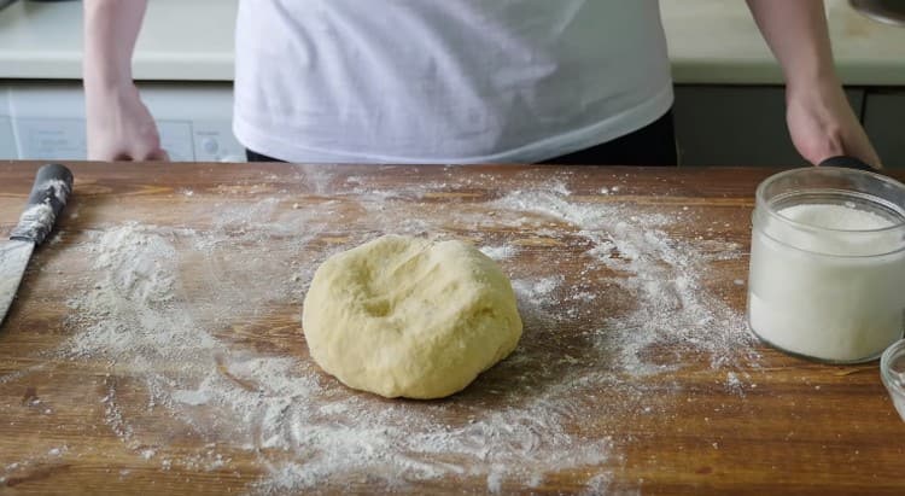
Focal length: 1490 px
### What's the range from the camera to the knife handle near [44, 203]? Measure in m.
~1.37 m.

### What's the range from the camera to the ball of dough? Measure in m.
~1.17 m.

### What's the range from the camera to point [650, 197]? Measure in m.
~1.39 m.

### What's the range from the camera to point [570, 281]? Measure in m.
~1.27 m.

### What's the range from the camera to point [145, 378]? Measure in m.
~1.17 m.

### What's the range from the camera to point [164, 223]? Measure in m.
~1.37 m.

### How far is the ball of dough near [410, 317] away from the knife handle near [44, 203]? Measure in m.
~0.41 m.

